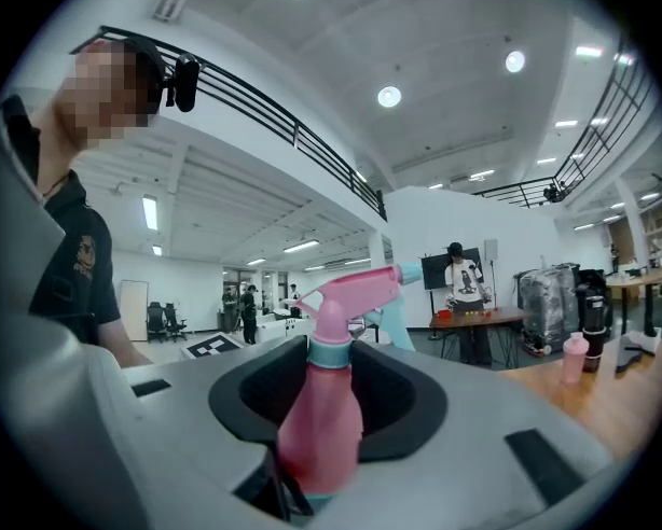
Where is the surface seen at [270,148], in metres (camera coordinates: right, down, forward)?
(-0.611, -1.162, 1.350)

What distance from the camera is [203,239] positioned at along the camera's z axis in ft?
10.268

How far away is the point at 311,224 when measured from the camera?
3126 millimetres

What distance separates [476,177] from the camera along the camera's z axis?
4.221 meters

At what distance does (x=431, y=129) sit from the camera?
11.043ft

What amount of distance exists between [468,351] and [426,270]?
1.958 m

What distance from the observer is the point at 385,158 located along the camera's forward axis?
180.57 inches

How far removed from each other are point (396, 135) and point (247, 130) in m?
4.535

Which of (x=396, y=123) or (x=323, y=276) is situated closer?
(x=396, y=123)

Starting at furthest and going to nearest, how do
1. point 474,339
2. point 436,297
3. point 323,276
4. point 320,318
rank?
1. point 323,276
2. point 436,297
3. point 474,339
4. point 320,318

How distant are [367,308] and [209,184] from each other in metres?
2.360

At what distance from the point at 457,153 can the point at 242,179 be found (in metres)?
6.290

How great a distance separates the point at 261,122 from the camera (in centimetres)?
129.5

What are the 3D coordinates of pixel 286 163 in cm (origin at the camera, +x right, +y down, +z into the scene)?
(-47.1, -106.4, 149.9)

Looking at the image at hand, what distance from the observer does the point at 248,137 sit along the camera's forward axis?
1.159 metres

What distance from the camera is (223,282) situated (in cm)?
488.9

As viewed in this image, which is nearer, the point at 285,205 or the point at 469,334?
the point at 469,334

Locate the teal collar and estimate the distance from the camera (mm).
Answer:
(327, 353), 89 mm
